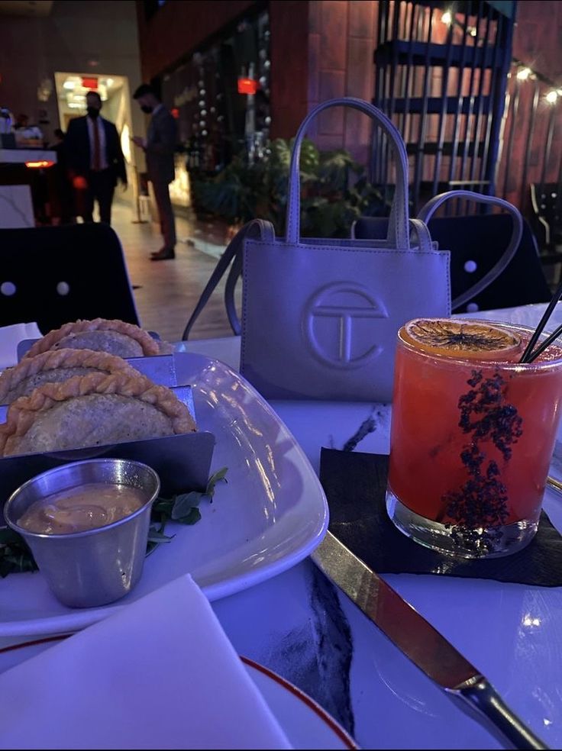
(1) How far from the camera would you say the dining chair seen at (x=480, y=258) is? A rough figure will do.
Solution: Around 170 centimetres.
